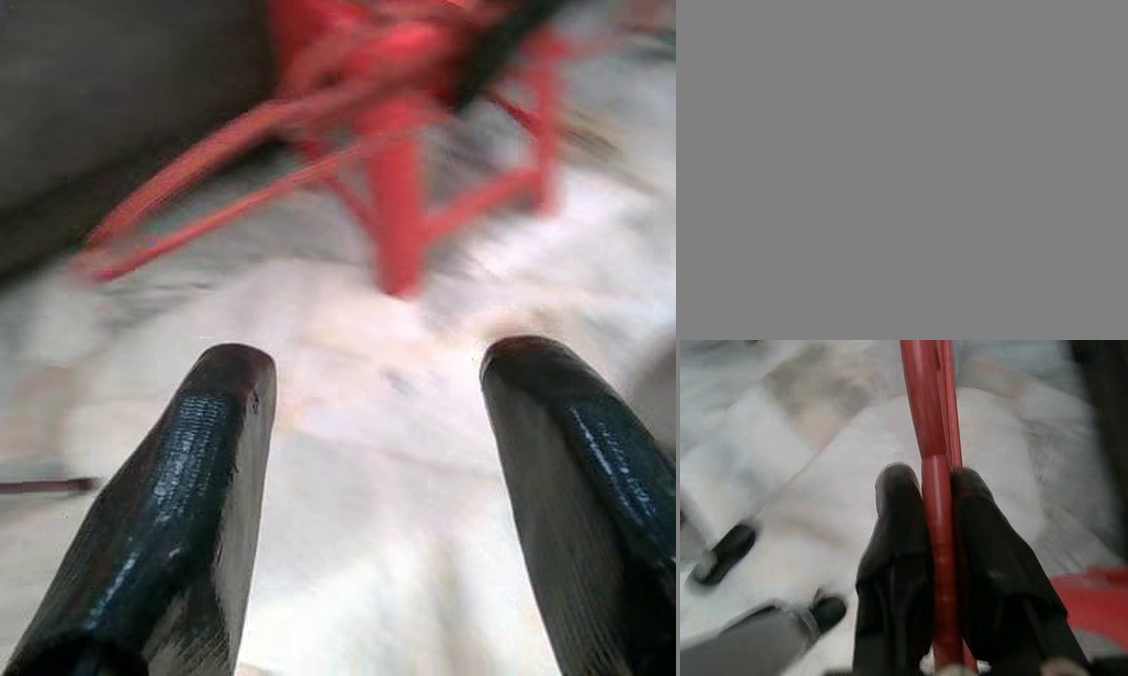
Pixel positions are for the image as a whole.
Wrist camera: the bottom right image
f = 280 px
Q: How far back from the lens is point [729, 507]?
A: 67.2 centimeters from the camera.
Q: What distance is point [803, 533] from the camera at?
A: The depth is 67.7 centimeters.
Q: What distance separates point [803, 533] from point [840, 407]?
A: They're about 36.4 centimeters apart.
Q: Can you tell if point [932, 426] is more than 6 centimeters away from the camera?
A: yes
